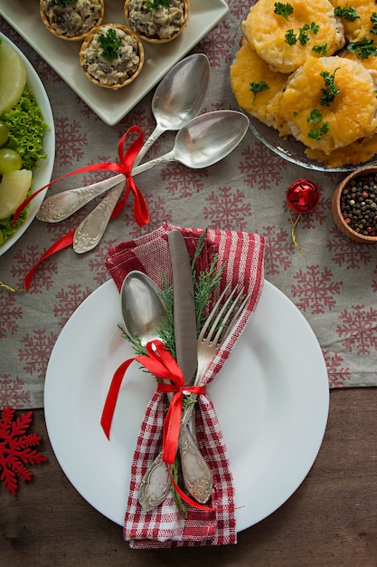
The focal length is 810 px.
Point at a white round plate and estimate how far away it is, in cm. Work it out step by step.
Location: (240, 394)
Opposite edges: (44, 402), (326, 408)
Size in pixels = sqrt((326 - 44)^2 + (408 - 402)^2) = 282 px
Real size: about 25.7 cm
Depth = focal length * real size / size in pixels = 810 * 25.7 / 282 = 73.8 cm
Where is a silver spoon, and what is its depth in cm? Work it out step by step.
Location: (146, 330)
Opposite edges: (136, 270), (165, 496)
Size in pixels = sqrt((165 - 136)^2 + (496 - 270)^2) = 228 px
Real size: about 20.4 cm
Depth = focal length * real size / size in pixels = 810 * 20.4 / 228 = 72.5 cm
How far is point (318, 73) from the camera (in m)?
0.69
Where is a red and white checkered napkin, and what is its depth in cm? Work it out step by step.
Location: (206, 427)
Opposite edges: (179, 544), (198, 229)
Size in pixels = sqrt((198 - 179)^2 + (544 - 229)^2) = 316 px
Real size: about 28.5 cm
Depth = focal length * real size / size in pixels = 810 * 28.5 / 316 = 73.1 cm
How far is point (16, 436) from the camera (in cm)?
77.0
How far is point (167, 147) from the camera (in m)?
0.76
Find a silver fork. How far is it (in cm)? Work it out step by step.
Location: (187, 441)
Opposite edges: (158, 504), (229, 283)
Size in pixels = sqrt((229 - 158)^2 + (504 - 283)^2) = 232 px
Real size: about 20.7 cm
Depth = focal length * real size / size in pixels = 810 * 20.7 / 232 = 72.3 cm
